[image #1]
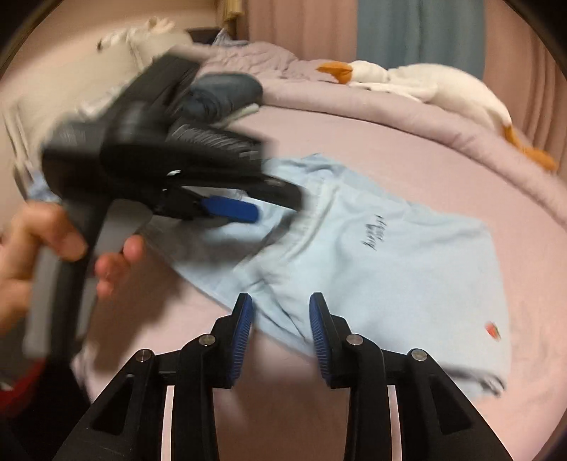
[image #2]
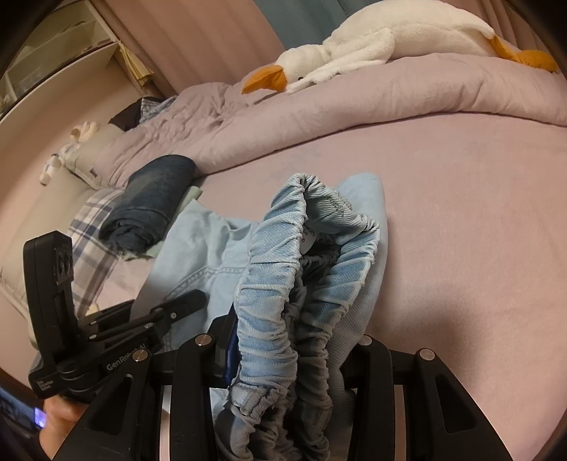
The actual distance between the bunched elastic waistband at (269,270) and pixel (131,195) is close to 385 millimetres.
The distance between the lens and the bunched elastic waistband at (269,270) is 70 millimetres.
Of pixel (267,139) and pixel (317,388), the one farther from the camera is pixel (267,139).
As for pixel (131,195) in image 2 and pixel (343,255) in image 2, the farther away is pixel (131,195) in image 2.
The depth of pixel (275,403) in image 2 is 61 millimetres.
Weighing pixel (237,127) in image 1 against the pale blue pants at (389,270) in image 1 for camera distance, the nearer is the pale blue pants at (389,270) in image 1.
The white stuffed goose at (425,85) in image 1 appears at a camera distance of 389 millimetres.
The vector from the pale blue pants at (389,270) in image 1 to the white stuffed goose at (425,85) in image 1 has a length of 556 millimetres.
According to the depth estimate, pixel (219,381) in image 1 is 59 millimetres from the camera.
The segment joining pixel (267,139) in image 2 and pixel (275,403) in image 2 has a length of 339 millimetres.
